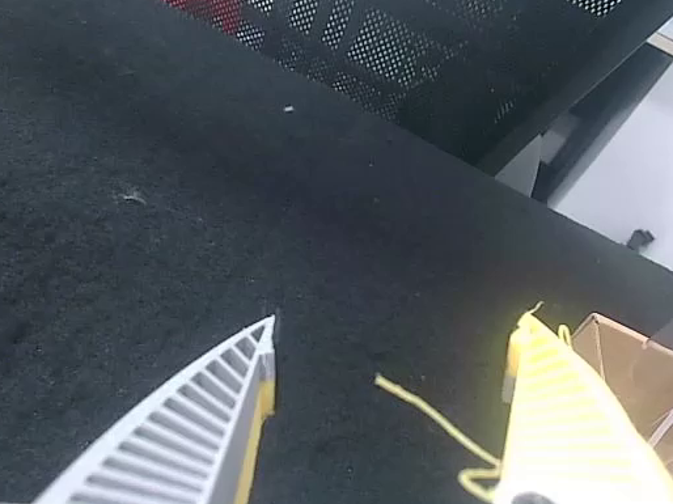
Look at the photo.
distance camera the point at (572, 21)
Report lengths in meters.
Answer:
Roughly 0.387 m
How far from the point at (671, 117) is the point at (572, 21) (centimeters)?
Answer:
Roughly 157.9 cm
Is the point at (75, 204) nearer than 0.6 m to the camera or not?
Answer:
Yes
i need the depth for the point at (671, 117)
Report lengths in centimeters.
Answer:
Roughly 171.6 cm
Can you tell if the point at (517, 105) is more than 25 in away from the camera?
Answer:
No
